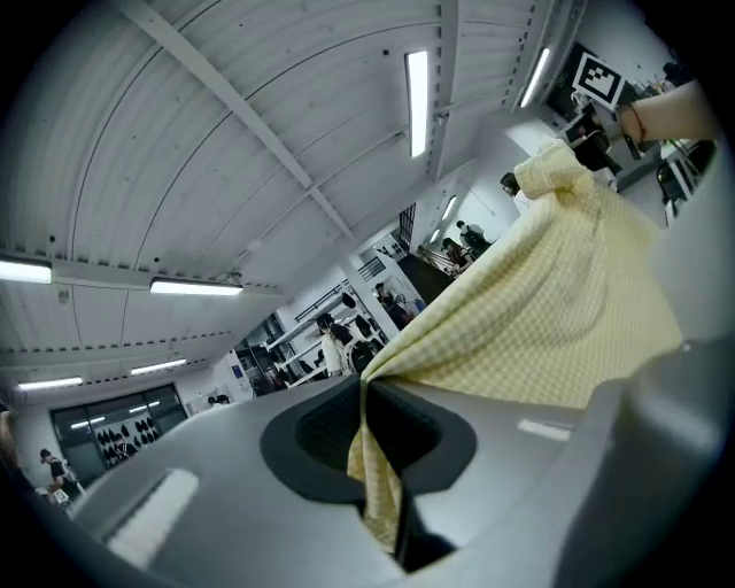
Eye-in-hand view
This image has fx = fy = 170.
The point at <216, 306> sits 256.4 centimetres from the camera.
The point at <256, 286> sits 291.3 centimetres from the camera.
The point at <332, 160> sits 167.5 centimetres from the camera.
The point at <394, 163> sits 224.0 centimetres from the camera.
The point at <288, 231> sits 231.0 centimetres from the camera.
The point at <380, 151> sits 189.0 centimetres from the camera.
